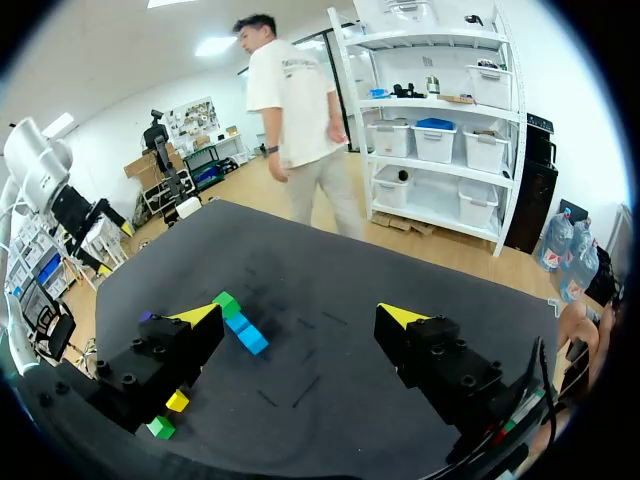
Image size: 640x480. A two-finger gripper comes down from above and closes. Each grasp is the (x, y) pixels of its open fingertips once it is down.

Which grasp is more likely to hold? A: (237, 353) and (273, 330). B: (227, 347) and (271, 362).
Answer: A

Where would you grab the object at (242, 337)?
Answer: [[244, 352], [268, 332]]

